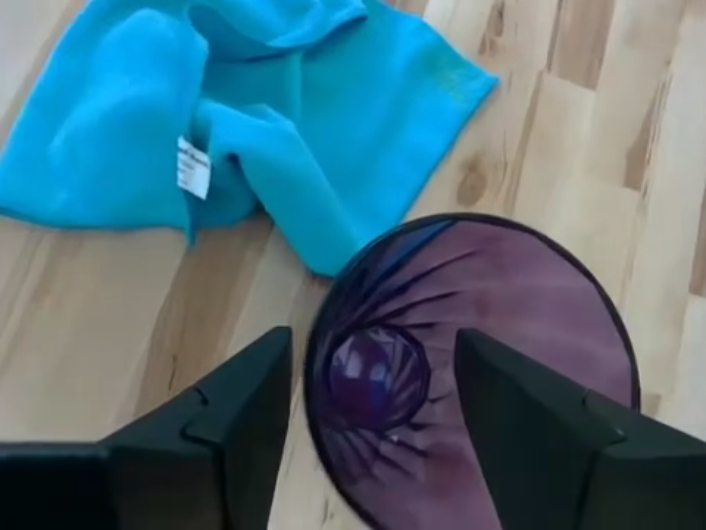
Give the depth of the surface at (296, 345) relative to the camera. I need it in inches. 10.9
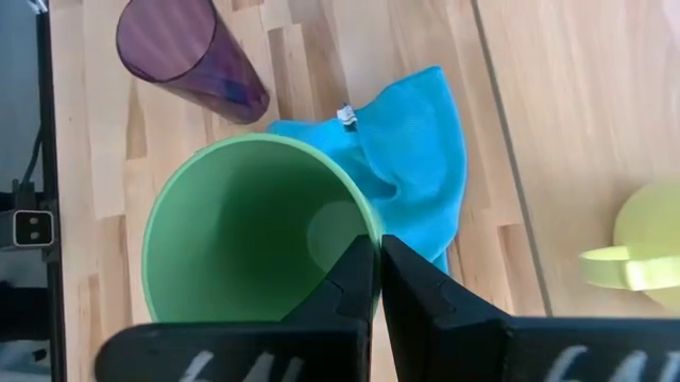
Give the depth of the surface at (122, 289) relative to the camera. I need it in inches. 16.7
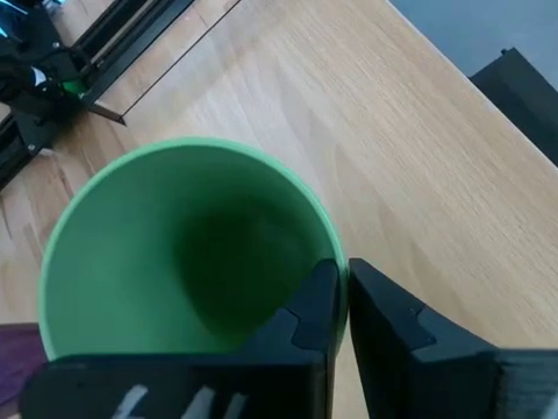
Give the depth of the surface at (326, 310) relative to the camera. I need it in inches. 2.8
